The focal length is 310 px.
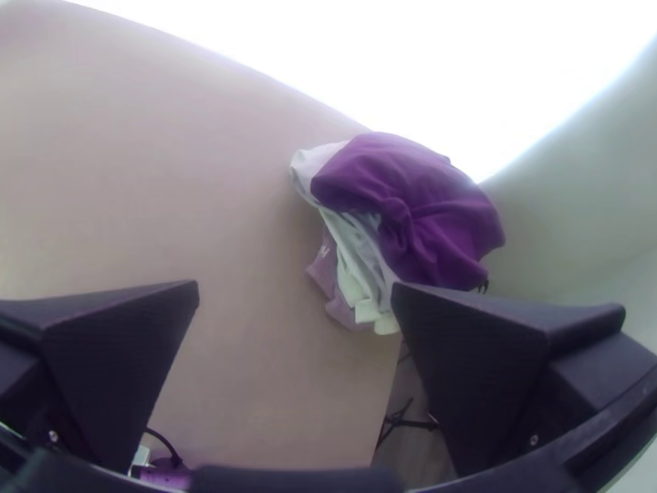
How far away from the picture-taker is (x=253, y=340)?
372 mm

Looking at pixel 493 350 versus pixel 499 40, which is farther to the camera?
pixel 499 40

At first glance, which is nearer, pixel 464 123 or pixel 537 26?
pixel 537 26

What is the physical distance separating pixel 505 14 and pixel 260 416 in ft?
2.784

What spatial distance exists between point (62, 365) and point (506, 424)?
0.089m

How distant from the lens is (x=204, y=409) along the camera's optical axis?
0.315 meters

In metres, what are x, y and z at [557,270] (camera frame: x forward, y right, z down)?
(1.116, 1.020, 0.140)

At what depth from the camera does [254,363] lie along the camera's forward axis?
1.189ft

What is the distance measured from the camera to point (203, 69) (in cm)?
48.3

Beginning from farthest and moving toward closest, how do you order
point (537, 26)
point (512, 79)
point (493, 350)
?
point (512, 79) → point (537, 26) → point (493, 350)

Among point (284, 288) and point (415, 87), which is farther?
point (415, 87)

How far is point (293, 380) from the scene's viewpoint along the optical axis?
0.377m

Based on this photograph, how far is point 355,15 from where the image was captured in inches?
22.76

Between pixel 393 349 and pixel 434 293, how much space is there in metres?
0.406

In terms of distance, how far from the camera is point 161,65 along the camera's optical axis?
44.3 centimetres

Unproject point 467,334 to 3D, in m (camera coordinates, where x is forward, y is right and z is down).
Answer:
(0.068, 0.033, 0.022)

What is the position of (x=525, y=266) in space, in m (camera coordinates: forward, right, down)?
(1.161, 0.849, 0.108)

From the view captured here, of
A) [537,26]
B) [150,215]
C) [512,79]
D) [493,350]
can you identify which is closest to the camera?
[493,350]

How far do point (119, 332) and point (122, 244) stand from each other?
34.6 cm

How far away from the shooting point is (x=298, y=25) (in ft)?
2.066

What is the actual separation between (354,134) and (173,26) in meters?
0.512

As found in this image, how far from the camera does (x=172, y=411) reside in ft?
0.970

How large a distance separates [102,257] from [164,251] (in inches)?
3.30
